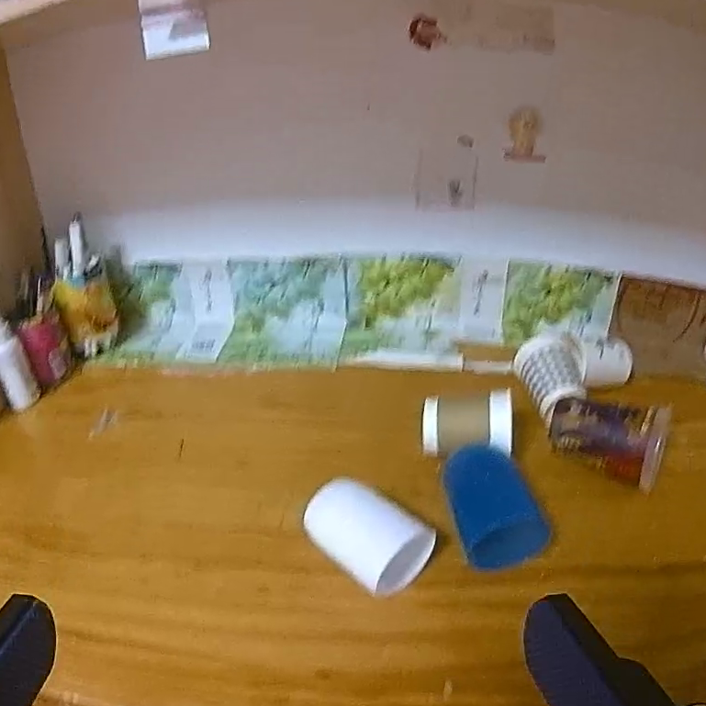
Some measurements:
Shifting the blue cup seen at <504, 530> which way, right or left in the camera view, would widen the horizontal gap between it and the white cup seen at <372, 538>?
right

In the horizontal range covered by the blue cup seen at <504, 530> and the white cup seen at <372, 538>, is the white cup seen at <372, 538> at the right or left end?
left

